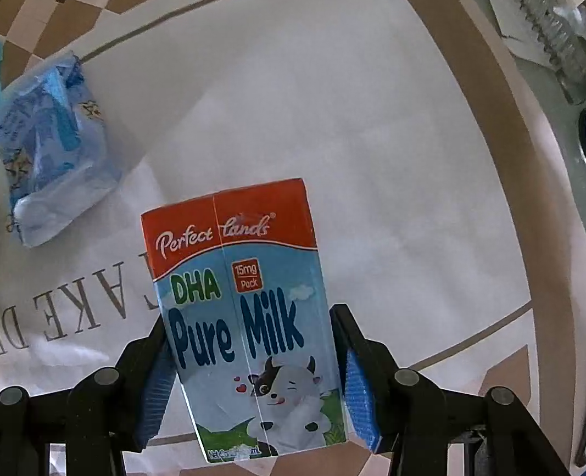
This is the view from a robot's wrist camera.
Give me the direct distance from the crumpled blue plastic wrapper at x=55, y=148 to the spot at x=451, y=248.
210mm
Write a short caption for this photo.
Robot gripper reaching for a milk carton
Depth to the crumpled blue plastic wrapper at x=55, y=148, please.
140mm
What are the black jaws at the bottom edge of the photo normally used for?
Gripping and picking up objects
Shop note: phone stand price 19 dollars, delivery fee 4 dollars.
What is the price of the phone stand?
19 dollars
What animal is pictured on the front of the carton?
A black-and-white cow
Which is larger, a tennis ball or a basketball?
A basketball
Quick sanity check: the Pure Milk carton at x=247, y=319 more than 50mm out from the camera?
yes
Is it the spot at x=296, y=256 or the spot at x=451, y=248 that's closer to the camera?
the spot at x=296, y=256
